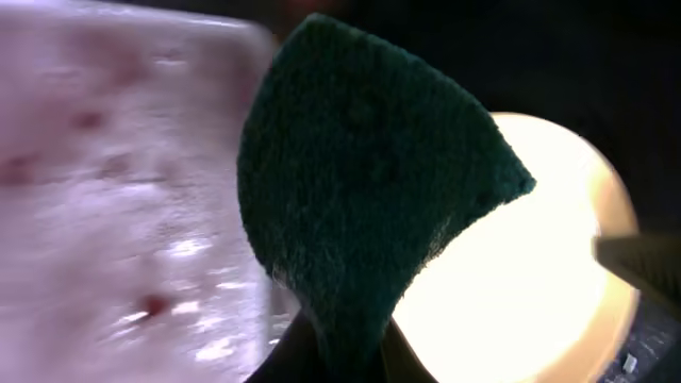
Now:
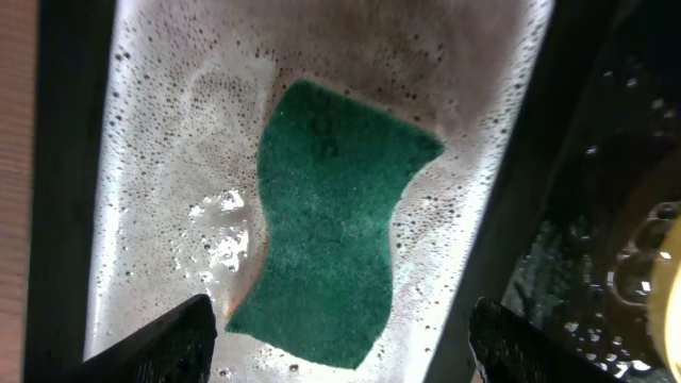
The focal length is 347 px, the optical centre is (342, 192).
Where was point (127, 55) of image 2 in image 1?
out of view
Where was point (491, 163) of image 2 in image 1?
hidden
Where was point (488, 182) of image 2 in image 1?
hidden
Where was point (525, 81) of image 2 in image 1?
hidden
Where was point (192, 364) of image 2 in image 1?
on the gripper
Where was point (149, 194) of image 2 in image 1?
out of view
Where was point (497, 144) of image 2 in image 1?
hidden
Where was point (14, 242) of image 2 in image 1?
out of view
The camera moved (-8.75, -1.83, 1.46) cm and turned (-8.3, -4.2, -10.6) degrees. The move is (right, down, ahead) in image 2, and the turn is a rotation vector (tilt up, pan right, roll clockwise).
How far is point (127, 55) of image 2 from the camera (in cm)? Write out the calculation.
In image 1: out of view, so can't triangulate
Depth by eye ≈ 14.1 cm
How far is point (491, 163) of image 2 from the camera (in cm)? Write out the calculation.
In image 1: hidden, so can't triangulate
Depth by eye ≈ 16.4 cm
